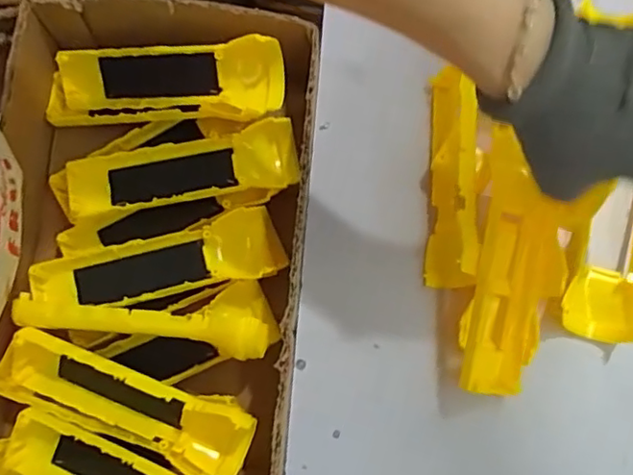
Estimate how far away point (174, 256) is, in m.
0.398
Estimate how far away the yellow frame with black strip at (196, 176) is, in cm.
44.0
